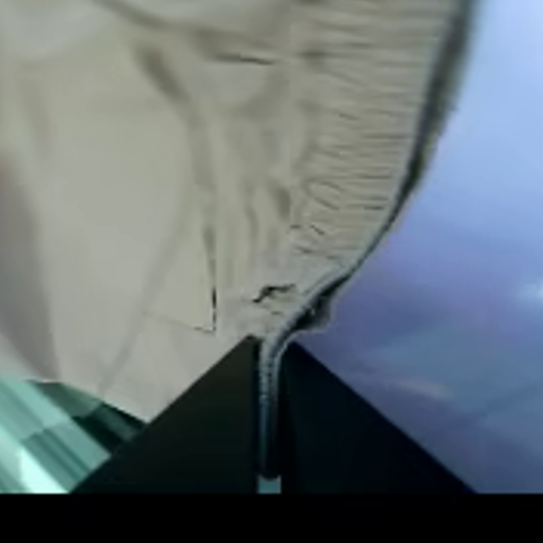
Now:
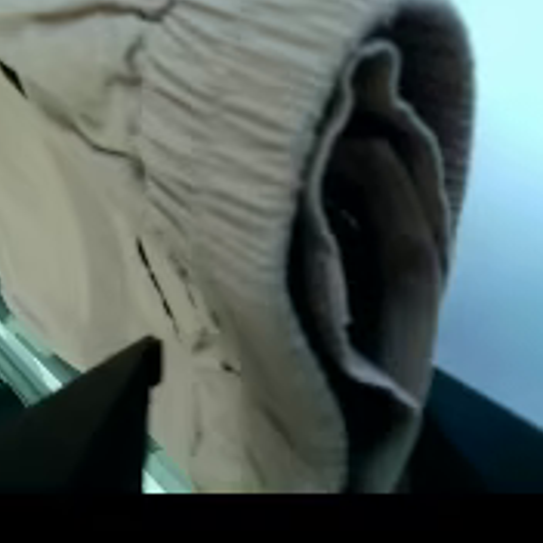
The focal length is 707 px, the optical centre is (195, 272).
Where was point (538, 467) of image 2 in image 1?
on the gripper
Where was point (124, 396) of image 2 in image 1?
on the gripper
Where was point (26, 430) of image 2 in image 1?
on the gripper
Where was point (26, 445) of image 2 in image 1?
on the gripper
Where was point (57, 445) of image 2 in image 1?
on the gripper
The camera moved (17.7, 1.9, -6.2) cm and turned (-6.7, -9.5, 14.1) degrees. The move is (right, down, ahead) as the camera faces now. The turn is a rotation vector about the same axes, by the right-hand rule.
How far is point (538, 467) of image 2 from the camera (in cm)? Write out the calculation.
In image 1: it moves with the camera, so can't triangulate
Estimated depth ≈ 10.5 cm
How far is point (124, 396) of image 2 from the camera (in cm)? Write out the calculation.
In image 1: it moves with the camera, so can't triangulate
Estimated depth ≈ 13.2 cm
